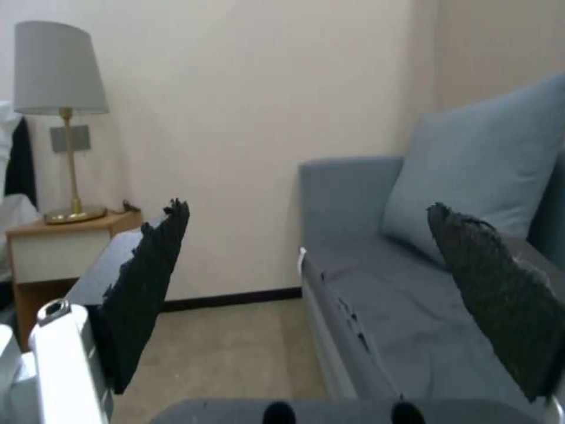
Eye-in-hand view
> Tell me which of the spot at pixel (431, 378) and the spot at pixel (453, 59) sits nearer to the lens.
the spot at pixel (431, 378)
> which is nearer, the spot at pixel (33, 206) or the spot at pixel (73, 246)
the spot at pixel (73, 246)
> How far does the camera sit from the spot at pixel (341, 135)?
1.6 m
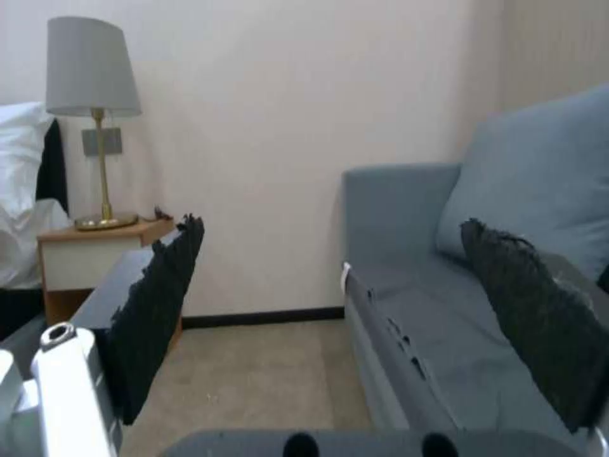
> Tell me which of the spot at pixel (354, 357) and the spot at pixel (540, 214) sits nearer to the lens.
the spot at pixel (540, 214)
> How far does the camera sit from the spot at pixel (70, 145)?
1.4 m
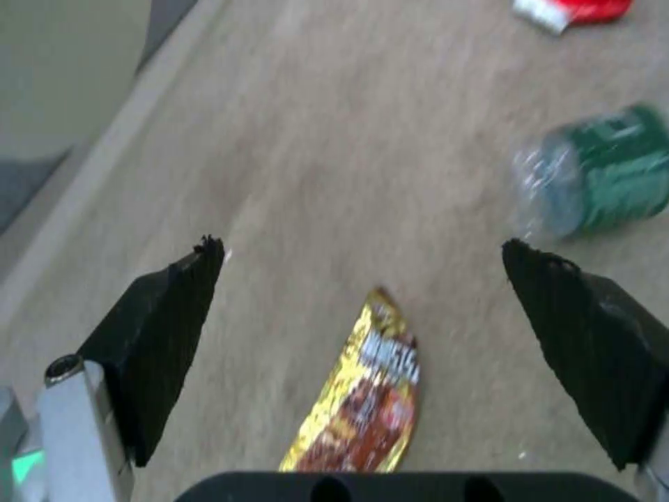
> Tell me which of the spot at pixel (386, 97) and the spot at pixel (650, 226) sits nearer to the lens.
the spot at pixel (650, 226)
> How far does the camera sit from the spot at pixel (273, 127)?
0.5 m
